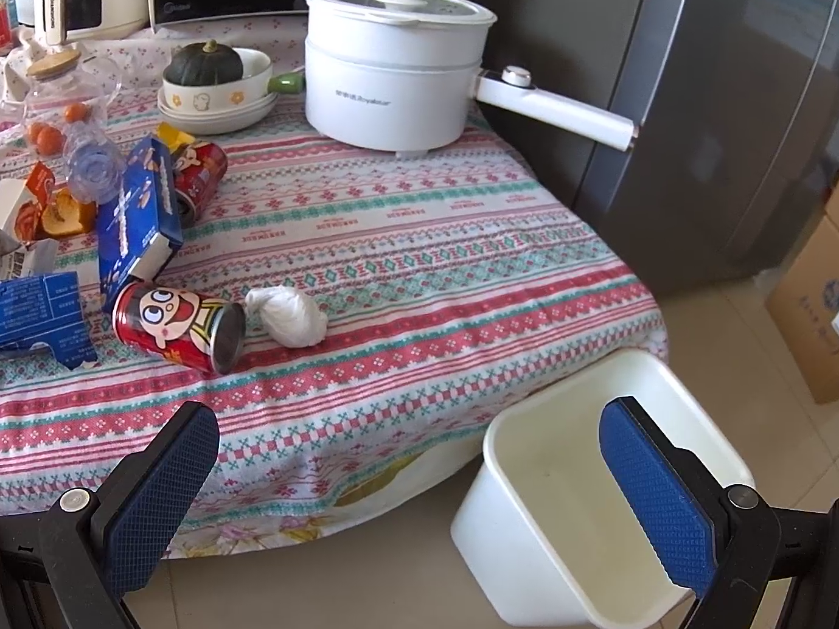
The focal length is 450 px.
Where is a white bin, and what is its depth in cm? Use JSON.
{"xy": [582, 513], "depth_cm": 48.4}
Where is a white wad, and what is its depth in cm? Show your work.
Position in the image: (288, 317)
Endpoints: (260, 288), (319, 343)
Size in the image = √((319 − 260)² + (343 − 288)²) = 81 px
Real size ≈ 5.6 cm
Distance = focal length × real size ÷ size in the image = 450 × 5.6 ÷ 81 = 31.1 cm
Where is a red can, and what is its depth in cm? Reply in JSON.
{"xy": [179, 328], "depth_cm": 25.1}
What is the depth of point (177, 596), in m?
0.365
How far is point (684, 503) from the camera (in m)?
0.065
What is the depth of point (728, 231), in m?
0.756
